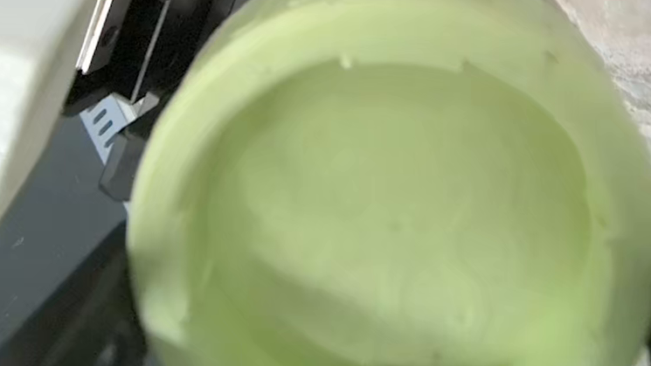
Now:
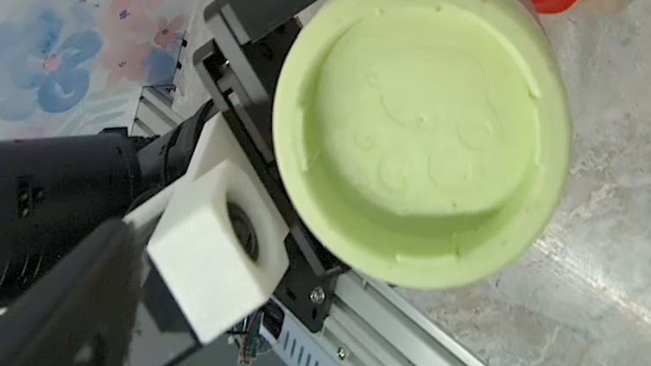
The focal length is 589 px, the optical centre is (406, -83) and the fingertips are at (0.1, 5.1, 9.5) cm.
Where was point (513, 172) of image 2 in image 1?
[539, 326]
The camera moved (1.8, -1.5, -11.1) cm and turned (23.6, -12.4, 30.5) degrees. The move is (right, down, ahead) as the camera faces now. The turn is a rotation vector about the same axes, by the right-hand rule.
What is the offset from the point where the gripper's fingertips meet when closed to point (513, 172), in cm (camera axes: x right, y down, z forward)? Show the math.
In image 1: (539, 326)
Lens distortion: small
With the camera's turn undone = (539, 326) rotated by (-23.6, 12.4, -30.5) degrees = (1231, 683)
Disparity in x = 1231 - 513 = 718 px
Pixels from centre = 1231 - 406 = 825 px
Depth = (focal length * move right - pixels from centre * move ahead) / disparity = (589 * 1.8 - 825 * (-11.1)) / 718 = (1060.2 - (-9157.5)) / 718 = 10217.7 / 718 = 14.2 cm
Right of the camera ≈ 2.6 cm
Down from the camera ≈ 5.7 cm
From the fingertips = (right, down, depth) - fingertips = (2.6, 5.7, 14.2) - (0.1, 5.1, 9.5) = (2.5, 0.6, 4.7) cm
Between the fingers? no
